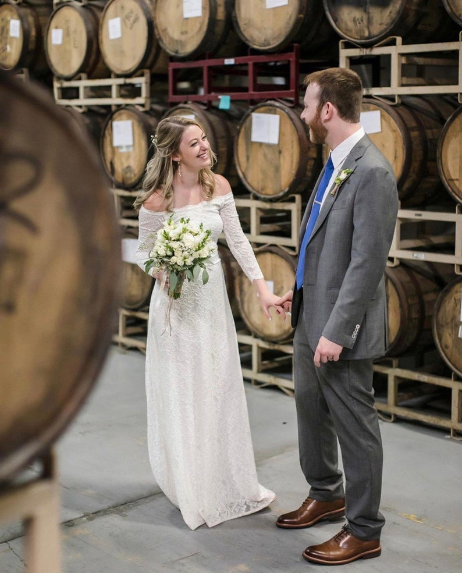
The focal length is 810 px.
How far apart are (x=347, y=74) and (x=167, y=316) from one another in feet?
4.73

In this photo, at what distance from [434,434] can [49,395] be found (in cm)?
442

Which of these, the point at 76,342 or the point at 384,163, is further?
the point at 384,163

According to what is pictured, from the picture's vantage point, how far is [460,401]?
510cm

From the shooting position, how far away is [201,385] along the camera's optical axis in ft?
13.0

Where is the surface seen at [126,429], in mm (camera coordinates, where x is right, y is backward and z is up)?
(-700, -5422, -960)

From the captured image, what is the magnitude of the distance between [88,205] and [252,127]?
4755 mm

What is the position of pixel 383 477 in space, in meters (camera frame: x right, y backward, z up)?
(0.84, -4.46, -1.06)

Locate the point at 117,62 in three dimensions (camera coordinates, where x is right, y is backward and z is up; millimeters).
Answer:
(-990, -7039, 1950)

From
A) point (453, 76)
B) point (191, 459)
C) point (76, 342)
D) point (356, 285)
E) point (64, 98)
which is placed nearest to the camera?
point (76, 342)

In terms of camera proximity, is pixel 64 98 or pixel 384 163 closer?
pixel 384 163

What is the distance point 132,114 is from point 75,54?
1140 millimetres

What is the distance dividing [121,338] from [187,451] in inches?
146

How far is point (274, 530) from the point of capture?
3.84m

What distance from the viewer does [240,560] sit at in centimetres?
355

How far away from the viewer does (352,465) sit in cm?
341

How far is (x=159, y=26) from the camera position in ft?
21.2

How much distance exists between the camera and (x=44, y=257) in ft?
3.76

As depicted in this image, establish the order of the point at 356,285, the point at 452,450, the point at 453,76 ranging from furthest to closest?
the point at 453,76 > the point at 452,450 > the point at 356,285

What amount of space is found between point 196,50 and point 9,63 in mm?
3240

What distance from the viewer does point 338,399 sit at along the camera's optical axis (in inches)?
134

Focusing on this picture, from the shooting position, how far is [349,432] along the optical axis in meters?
3.39
